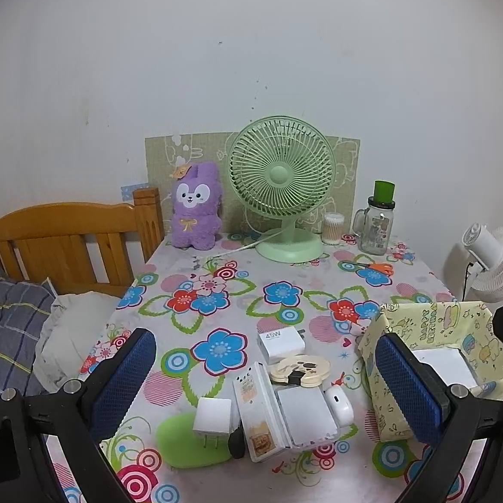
If crop_x is updated from the green lid's center x to the white plug cube at (212,419)'s center x, does the crop move toward the left or right? Answer in JSON.
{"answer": "left"}

Which side border of the image, left or right, has less space between it and the green lid? Answer in JSON.
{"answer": "right"}

If something struck the white mouse-like pod on its left as seen in the photo, would the white mouse-like pod move toward the edge or the middle of the frame? Answer in JSON.
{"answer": "the edge"}

Between saying the white mouse-like pod is on the photo's right and saying it is on the photo's left, which is accurate, the first or the second? Answer in JSON.
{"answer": "the first"}

Rotating the picture 90 degrees counterclockwise, which would sit farther left, the green lid or the white plug cube at (212,419)? Answer in JSON.
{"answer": "the green lid"}

